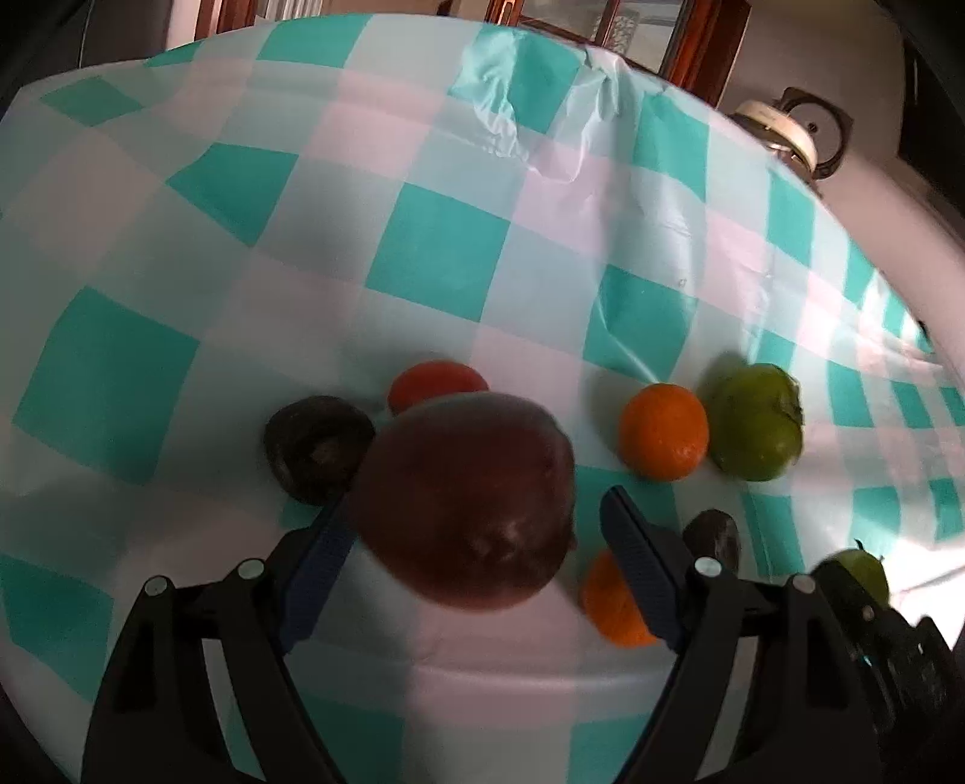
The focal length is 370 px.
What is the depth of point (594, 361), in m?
0.184
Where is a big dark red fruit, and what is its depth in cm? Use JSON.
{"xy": [465, 501], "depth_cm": 7.1}
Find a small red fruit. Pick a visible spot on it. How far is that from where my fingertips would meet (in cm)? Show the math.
Where the fingertips would meet: pixel (478, 495), depth ≈ 13.1 cm
Small red fruit: pixel (435, 380), depth ≈ 13.5 cm
Ahead = object depth - fingertip depth = 13.5 - 13.1 = 0.4 cm
Right of the fingertips ≈ -1.6 cm
Down from the fingertips ≈ -4.1 cm
Total distance = √(ahead² + right² + down²) = √(0.4² + (-1.6)² + (-4.1)²) = 4.4 cm
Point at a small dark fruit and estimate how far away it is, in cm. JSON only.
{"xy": [715, 537], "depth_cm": 12.0}
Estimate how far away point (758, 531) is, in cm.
15.6
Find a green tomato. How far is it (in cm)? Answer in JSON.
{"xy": [757, 432], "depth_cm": 14.6}
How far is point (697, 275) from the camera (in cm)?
16.6
